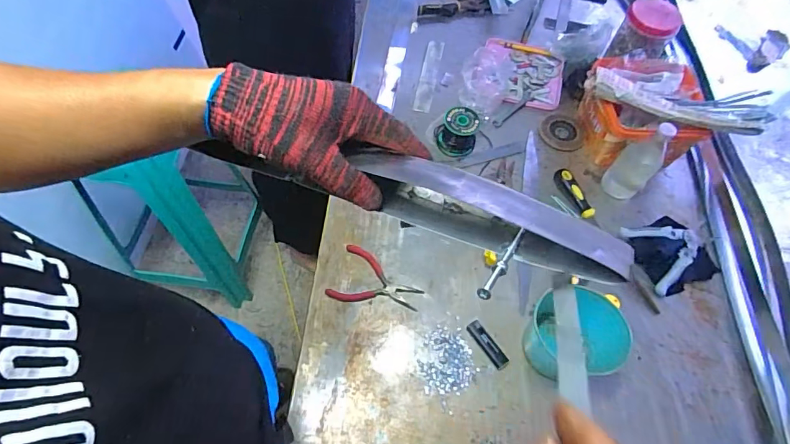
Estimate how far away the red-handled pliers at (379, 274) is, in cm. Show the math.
Opposite edges: (325, 290), (424, 293)
Real span across the line of sight: about 16.6 cm
Apparent span = sqrt((424 - 325)^2 + (293 - 290)^2) = 99 px
Focal length: about 450 px
Depth = focal length * real span / apparent span = 450 * 16.6 / 99 = 75.5 cm
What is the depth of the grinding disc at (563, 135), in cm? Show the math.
Opposite edges: (538, 133), (582, 133)
Real span across the line of sight: about 9.0 cm
Apparent span = 582 - 538 = 44 px
Depth = focal length * real span / apparent span = 450 * 9.0 / 44 = 92.0 cm
